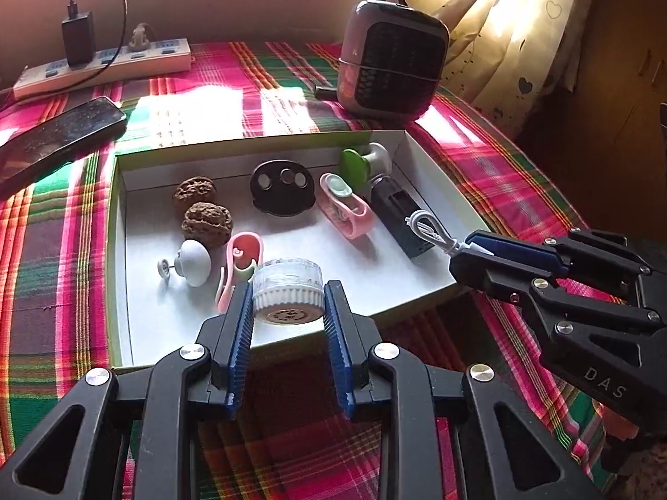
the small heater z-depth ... 27.8 cm
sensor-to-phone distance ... 21.4 cm
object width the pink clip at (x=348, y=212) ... 2.6 cm
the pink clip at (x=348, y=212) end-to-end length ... 5.0 cm
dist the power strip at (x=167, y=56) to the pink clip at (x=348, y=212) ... 30.8 cm
